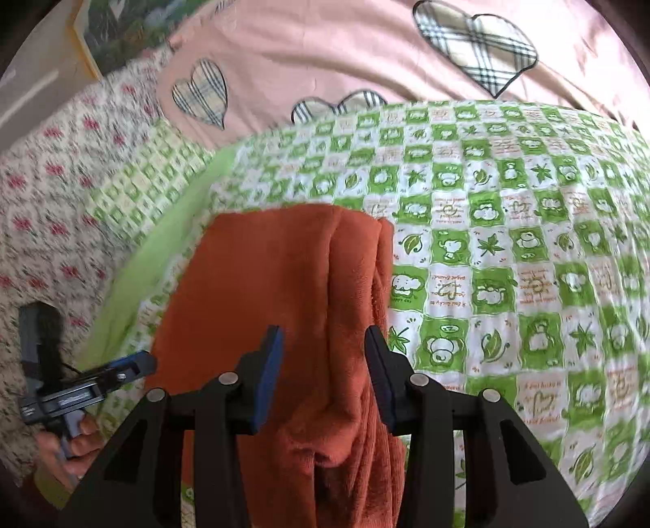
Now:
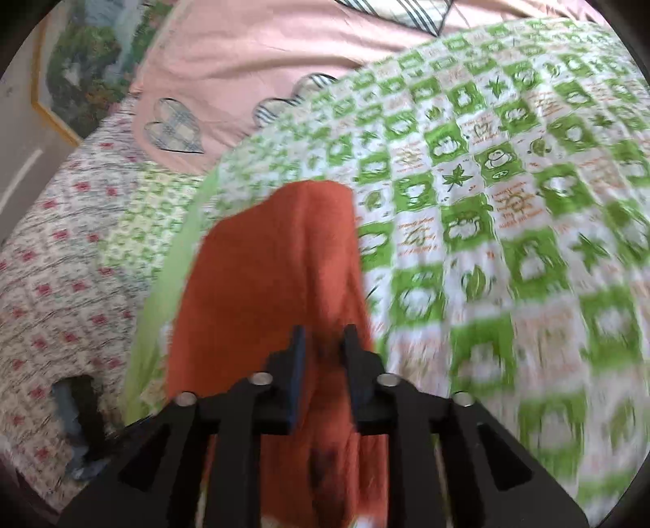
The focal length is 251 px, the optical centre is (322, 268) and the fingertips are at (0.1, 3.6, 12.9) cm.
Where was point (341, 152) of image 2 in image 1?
[384, 181]
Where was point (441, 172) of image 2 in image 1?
[477, 235]
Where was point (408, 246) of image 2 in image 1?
[440, 297]
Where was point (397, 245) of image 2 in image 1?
[430, 293]
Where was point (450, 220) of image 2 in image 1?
[480, 284]
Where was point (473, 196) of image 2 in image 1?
[502, 268]
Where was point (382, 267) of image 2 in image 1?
[415, 311]
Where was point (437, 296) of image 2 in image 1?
[460, 349]
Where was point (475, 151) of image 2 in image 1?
[510, 226]
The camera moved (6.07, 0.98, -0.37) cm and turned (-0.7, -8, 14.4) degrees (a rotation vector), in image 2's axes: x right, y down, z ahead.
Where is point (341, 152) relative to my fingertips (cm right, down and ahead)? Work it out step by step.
Match in image 1: (384, 181)
Lens distortion: small
With the camera's turn undone = (384, 181) rotated by (0.7, 8, -14.4) degrees = (397, 156)
Parallax in x = 397 - 341 = 56 px
Pixels from centre = 397 - 322 = 75 px
Depth = (focal length · move right - pixels from centre · move ahead) / parallax = (251 · 6.07 - 75 · (-0.37)) / 56 = (1523.57 - (-27.75)) / 56 = 1551.32 / 56 = 27.7 cm
Right of the camera ≈ 2.3 cm
Down from the camera ≈ -14.0 cm
From the fingertips = (right, down, depth) - fingertips = (2.3, -14.0, 27.7) - (0.1, 3.6, 12.9) = (2.2, -17.6, 14.8) cm
Would closing now pinch that exact spot? no
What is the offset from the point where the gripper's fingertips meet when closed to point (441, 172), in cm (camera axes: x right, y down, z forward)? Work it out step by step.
Match in image 1: (477, 235)
Lens distortion: too large to triangulate
Depth ≈ 18.5 cm
Right of the camera ≈ 10.2 cm
Down from the camera ≈ -8.2 cm
From the fingertips = (right, down, depth) - fingertips = (10.2, -8.2, 18.5) - (0.1, 3.6, 12.9) = (10.1, -11.8, 5.6) cm
Would closing now pinch that exact spot? no
